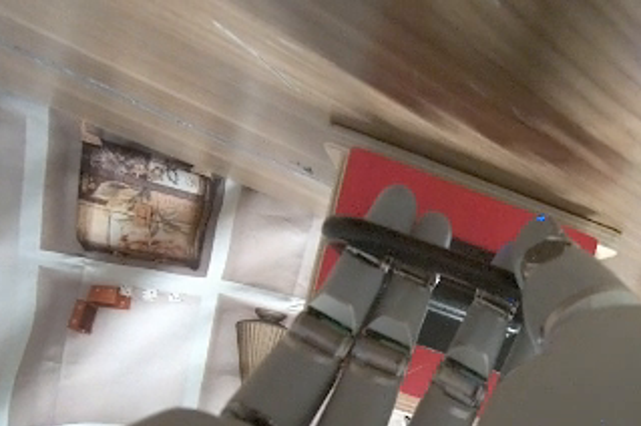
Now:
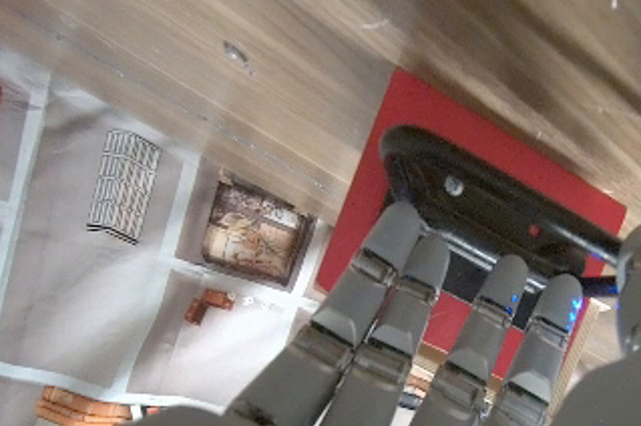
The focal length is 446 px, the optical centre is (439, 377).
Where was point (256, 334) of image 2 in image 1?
[169, 335]
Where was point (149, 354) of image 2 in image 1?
[30, 378]
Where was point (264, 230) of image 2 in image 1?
[156, 200]
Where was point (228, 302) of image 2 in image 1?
[123, 299]
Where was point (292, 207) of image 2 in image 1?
[189, 167]
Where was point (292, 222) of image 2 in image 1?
[193, 186]
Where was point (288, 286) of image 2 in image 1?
[200, 269]
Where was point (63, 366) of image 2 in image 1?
out of view
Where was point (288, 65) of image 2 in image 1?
out of view
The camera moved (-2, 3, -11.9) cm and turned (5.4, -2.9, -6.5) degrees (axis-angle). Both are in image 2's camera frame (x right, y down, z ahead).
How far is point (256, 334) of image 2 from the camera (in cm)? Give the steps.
Same point in image 1: (169, 335)
Lens distortion: small
With the camera's turn undone = (169, 335) rotated by (-5.4, 2.9, 6.5) degrees = (205, 350)
Shift in x = 205 - 256 = -51 px
Pixels from centre = 205 - 439 = -234 px
Depth = (focal length · move right - pixels from centre · move ahead) / shift = (446 · (-2) - (-234) · (-11.9)) / (-51) = (-892 - 2784.6) / (-51) = -3676.6 / (-51) = 72.1 cm
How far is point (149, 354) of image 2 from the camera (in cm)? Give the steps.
Same point in image 1: (30, 378)
Lens distortion: small
With the camera's turn undone = (30, 378) rotated by (-5.4, 2.9, 6.5) degrees = (70, 376)
Shift in x = 70 - 149 = -79 px
Pixels from centre = 70 - 439 = -369 px
Depth = (focal length · move right - pixels from centre · move ahead) / shift = (446 · (-2) - (-369) · (-11.9)) / (-79) = (-892 - 4391.1) / (-79) = -5283.1 / (-79) = 66.9 cm
